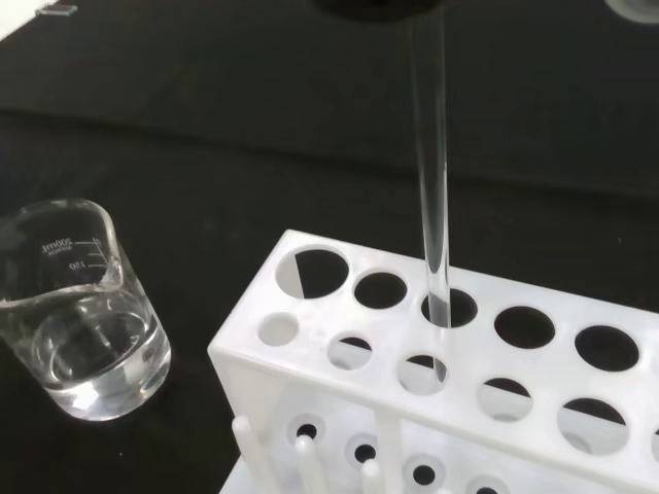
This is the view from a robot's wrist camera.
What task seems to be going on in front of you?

Handling a clear glass rod or tube over a rack

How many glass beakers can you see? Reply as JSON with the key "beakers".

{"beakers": 1}

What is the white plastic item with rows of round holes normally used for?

Holding test tubes upright

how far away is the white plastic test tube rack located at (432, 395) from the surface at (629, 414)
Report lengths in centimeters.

Straight line: 6.3 cm.

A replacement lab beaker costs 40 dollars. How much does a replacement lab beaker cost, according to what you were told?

A replacement lab beaker costs 40 dollars.

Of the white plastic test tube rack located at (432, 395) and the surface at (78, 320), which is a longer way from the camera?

The surface at (78, 320) is deeper.

